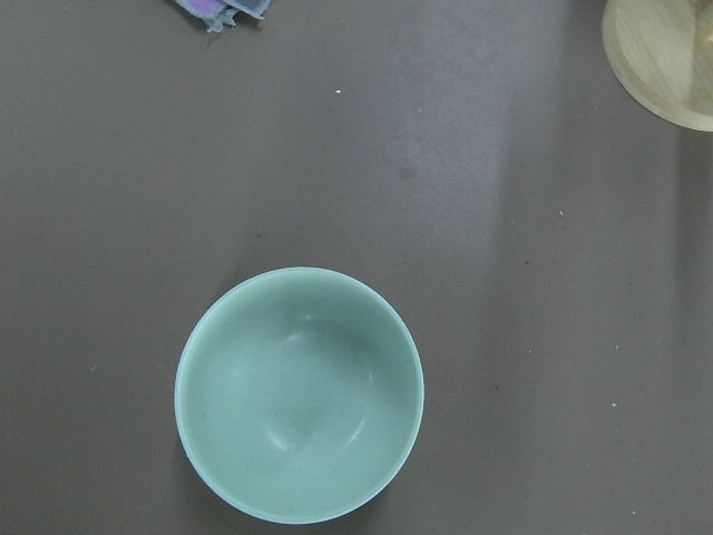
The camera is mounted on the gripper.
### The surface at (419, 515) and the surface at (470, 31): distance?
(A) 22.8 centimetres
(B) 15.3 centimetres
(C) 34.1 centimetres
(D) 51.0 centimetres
(C) 34.1 centimetres

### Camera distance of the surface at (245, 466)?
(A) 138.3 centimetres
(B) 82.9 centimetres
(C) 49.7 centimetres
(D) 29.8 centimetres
(D) 29.8 centimetres

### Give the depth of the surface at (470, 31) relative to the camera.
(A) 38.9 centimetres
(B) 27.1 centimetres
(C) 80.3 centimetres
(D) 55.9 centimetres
(A) 38.9 centimetres

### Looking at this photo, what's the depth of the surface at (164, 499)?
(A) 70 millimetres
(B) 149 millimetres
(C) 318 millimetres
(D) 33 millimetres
(C) 318 millimetres

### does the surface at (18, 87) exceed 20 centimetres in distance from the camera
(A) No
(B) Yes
(B) Yes

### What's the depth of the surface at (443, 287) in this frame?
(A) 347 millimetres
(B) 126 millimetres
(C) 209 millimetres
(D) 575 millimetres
(A) 347 millimetres

